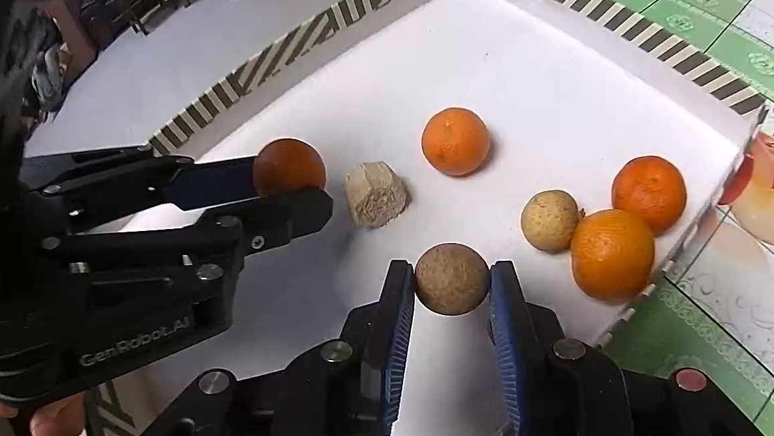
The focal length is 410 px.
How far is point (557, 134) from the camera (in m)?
0.195
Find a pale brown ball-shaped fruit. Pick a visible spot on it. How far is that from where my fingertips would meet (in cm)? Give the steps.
Where the fingertips would meet: pixel (451, 279), depth ≈ 12.9 cm
Pale brown ball-shaped fruit: pixel (548, 220), depth ≈ 14.9 cm
Forward = object depth - fingertip depth = 14.9 - 12.9 = 2.0 cm
Right of the fingertips ≈ 3.7 cm
Down from the fingertips ≈ -1.6 cm
Total distance = √(forward² + right² + down²) = √(2.0² + 3.7² + (-1.6)²) = 4.5 cm
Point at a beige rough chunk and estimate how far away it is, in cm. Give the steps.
Position in the image: (374, 194)
Edges: (347, 202), (405, 184)
Size in pixels = √((405 - 347)² + (202 - 184)²) = 61 px
Real size ≈ 2.6 cm
Depth = focal length × real size / size in pixels = 410 × 2.6 / 61 = 17.5 cm
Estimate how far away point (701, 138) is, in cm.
18.0
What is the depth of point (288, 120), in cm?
22.7
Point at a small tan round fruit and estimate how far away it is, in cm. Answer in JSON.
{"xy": [451, 279], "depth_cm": 11.1}
